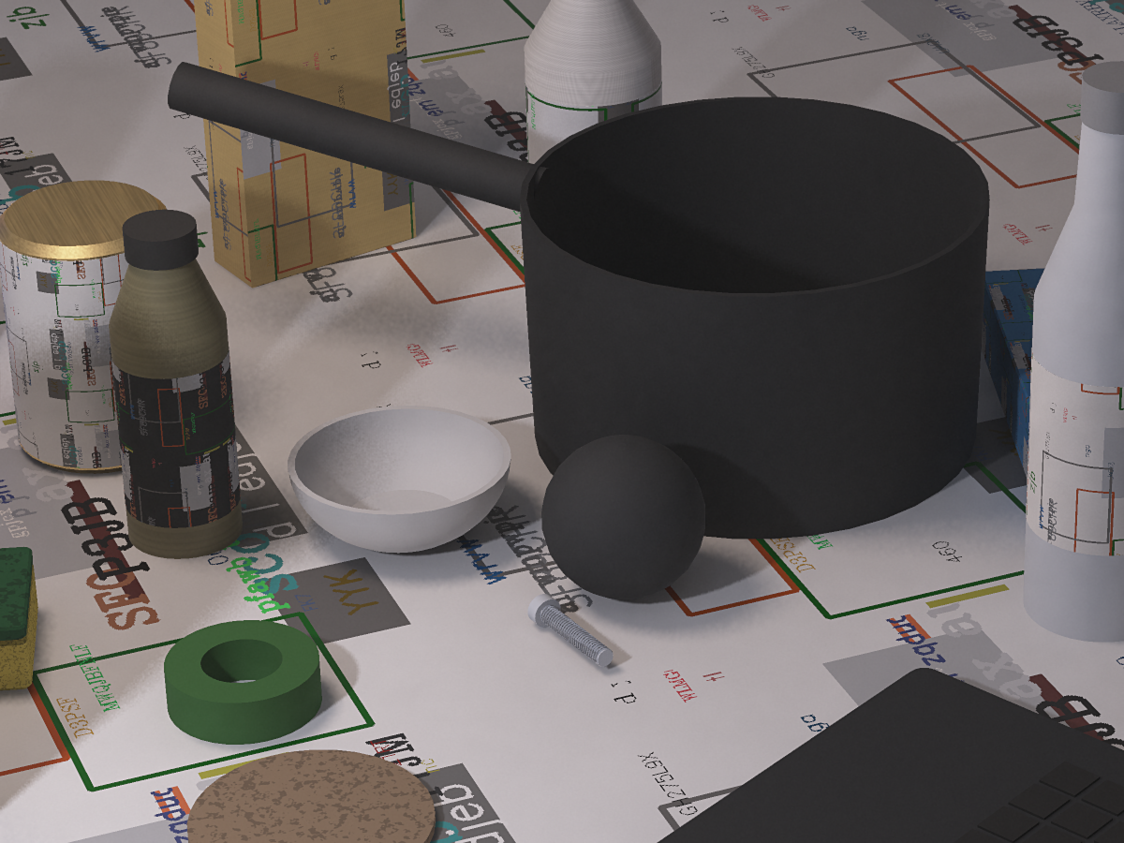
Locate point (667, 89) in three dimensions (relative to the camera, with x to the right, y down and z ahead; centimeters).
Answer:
(5.6, -17.5, 200.2)

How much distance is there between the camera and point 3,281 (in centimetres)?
163.0

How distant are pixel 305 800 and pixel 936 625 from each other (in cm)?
27.4

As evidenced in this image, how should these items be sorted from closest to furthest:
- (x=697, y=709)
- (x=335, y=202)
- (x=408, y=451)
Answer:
(x=697, y=709) → (x=408, y=451) → (x=335, y=202)

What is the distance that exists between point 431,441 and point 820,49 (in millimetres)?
503

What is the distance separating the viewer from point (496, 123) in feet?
6.463

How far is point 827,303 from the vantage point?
1537 mm

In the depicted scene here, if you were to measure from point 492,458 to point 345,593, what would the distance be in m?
0.095

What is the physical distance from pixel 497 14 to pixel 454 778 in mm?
753

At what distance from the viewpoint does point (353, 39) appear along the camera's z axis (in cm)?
178.5

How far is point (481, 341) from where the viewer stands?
175.4cm

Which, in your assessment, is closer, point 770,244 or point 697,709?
point 697,709

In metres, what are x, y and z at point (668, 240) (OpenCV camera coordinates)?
(0.048, -0.082, 1.728)

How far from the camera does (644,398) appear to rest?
1.570 metres

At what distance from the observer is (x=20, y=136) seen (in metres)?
1.972

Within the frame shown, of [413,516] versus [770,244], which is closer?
[413,516]

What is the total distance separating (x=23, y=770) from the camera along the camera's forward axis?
1.451 meters
